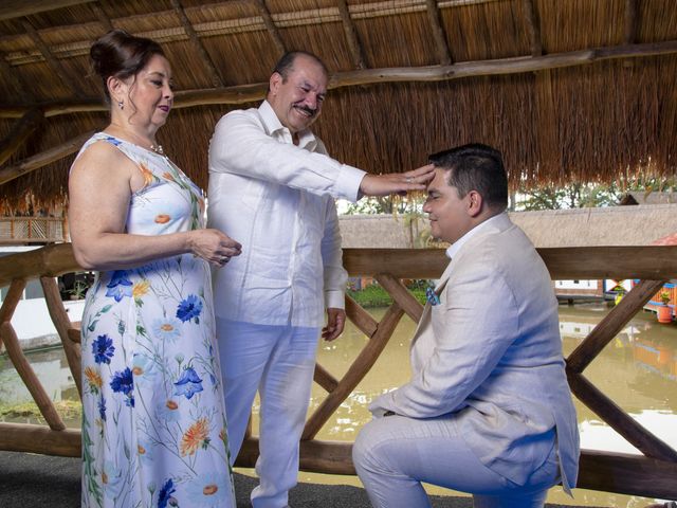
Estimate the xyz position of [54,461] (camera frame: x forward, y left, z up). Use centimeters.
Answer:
(267, 119, -87)

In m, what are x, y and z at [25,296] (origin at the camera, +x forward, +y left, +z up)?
(11.80, 5.76, -0.79)

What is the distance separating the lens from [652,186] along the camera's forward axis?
3773 mm

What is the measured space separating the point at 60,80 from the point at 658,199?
507 inches

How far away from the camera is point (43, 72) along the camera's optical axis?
11.5ft

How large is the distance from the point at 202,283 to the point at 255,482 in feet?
4.07

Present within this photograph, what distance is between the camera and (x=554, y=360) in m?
1.37

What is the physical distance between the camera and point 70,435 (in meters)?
2.48

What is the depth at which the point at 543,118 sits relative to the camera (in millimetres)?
2834

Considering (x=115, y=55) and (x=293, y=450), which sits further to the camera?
(x=293, y=450)

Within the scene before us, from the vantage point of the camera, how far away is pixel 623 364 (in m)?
7.59

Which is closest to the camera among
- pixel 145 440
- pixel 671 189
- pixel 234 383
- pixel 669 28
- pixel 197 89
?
pixel 145 440

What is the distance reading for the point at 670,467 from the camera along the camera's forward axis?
190 cm

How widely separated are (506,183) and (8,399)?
338 inches

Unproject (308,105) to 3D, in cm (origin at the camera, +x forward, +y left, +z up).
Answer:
(177, 8, 41)

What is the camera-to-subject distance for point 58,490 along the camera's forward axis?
238 centimetres

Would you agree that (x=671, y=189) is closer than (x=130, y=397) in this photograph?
No

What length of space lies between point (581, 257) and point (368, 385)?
531 cm

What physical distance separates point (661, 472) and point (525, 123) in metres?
1.57

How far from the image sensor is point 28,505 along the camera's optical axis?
2232 millimetres

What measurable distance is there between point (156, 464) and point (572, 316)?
739 centimetres

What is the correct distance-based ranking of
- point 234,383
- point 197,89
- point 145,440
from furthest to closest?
point 197,89
point 234,383
point 145,440

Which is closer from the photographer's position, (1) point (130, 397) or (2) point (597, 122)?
(1) point (130, 397)
